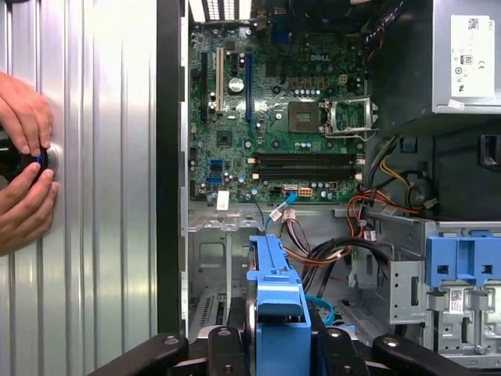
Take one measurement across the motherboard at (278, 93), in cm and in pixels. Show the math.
Real size ≈ 23.0 cm
Opposite edges: (277, 201), (280, 33)
Size in pixels = √((280 - 277)² + (201 - 33)²) = 168 px
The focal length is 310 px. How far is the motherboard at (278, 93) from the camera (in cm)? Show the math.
Distance from the camera = focal length · real size / size in pixels = 310 · 23.0 / 168 = 42.4 cm
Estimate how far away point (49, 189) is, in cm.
42.0
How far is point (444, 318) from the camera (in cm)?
29.7
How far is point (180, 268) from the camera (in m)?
0.276
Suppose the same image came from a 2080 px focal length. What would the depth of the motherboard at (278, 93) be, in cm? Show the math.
Distance from the camera = focal length · real size / size in pixels = 2080 · 23.0 / 168 = 284.8 cm
